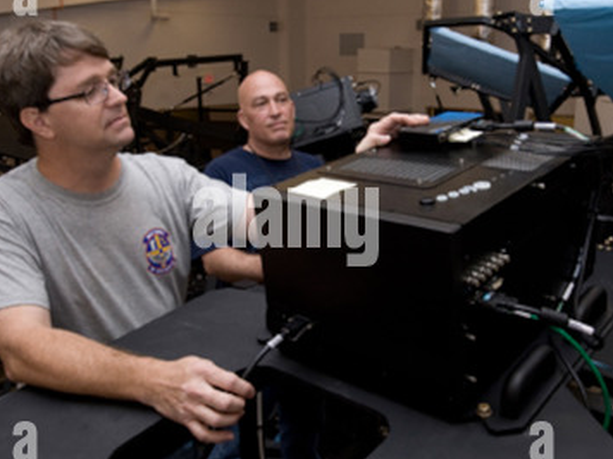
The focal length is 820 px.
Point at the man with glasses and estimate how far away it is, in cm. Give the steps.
Location: (88, 236)
Endpoints: (23, 26), (198, 439)
Span in the image = √((198 - 23)² + (439 - 26)²) = 449 px
Real span ≈ 82.0 cm
Distance from the camera = focal length · real span / span in the image = 820 · 82.0 / 449 = 149.8 cm
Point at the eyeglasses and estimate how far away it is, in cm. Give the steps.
Location: (97, 90)
Endpoints: (42, 107), (131, 79)
Span in the image = √((131 - 42)² + (107 - 79)²) = 93 px
Real span ≈ 17.3 cm
Distance from the camera = focal length · real span / span in the image = 820 · 17.3 / 93 = 152.5 cm
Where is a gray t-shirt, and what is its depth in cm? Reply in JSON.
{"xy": [88, 243], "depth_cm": 151.9}
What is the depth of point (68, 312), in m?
1.508
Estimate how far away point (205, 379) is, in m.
1.123
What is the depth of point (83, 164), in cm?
152.5
